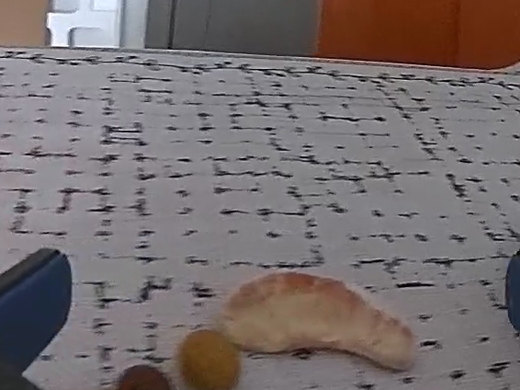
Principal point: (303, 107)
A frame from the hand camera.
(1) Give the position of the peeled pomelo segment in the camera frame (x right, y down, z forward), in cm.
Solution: (1.0, 9.9, 29.0)
